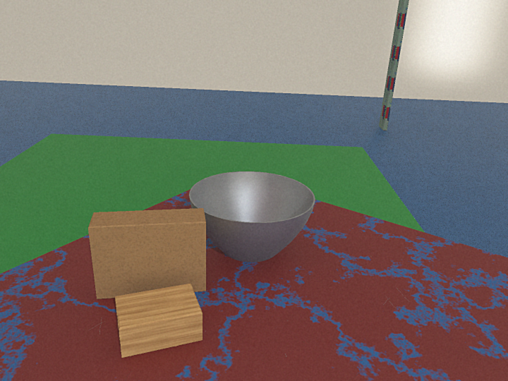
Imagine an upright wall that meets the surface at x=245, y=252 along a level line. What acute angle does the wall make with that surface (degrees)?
34
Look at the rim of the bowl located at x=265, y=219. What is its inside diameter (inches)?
4.4
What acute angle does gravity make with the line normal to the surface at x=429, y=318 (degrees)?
0
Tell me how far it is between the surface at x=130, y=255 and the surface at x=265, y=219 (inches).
6.3
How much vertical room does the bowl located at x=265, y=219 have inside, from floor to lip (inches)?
1.9
